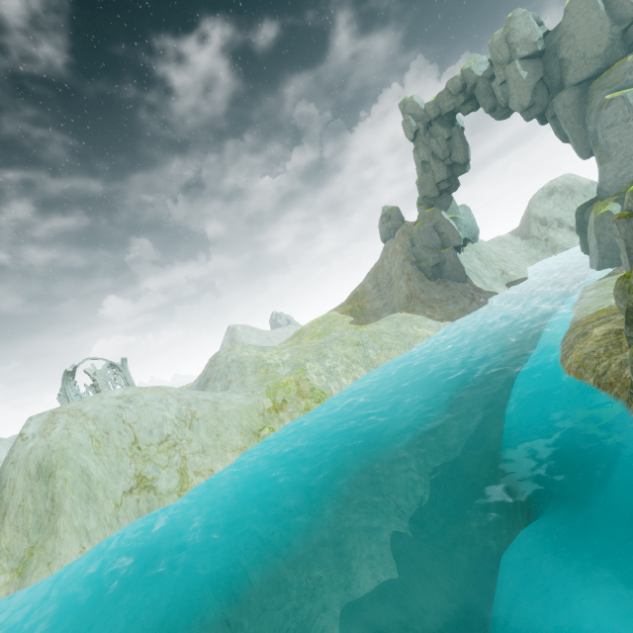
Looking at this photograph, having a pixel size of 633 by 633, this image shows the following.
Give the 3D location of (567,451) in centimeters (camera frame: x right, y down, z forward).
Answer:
(1012, 545, 1277)

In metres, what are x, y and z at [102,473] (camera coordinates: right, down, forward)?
(-13.93, 10.20, 20.59)

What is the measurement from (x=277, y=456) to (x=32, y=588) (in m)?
14.5

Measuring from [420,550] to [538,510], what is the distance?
25.4 feet

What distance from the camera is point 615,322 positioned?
47.8ft

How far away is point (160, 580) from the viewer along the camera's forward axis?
1661cm

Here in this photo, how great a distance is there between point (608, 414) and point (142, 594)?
22.4m

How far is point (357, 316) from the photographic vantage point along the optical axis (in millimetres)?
46906

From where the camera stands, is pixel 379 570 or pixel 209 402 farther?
pixel 209 402

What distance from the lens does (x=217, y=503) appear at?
19688 mm

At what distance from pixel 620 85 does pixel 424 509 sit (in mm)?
40342

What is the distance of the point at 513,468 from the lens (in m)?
15.7

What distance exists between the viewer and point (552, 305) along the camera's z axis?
38156 mm

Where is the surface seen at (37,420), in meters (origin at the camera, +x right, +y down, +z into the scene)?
(-19.90, 7.43, 22.55)

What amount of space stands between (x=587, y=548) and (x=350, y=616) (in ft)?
37.0

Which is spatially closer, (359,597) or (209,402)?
(359,597)

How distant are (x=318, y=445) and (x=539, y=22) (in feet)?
156

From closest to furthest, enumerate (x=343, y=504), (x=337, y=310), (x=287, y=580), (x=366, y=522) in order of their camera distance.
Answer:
1. (x=287, y=580)
2. (x=366, y=522)
3. (x=343, y=504)
4. (x=337, y=310)

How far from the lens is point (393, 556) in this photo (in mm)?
16609

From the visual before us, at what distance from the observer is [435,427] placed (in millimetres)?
24375

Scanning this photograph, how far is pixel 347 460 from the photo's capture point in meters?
23.2

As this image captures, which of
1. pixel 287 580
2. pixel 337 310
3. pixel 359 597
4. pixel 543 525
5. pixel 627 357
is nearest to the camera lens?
pixel 543 525

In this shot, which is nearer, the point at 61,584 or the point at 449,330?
the point at 61,584
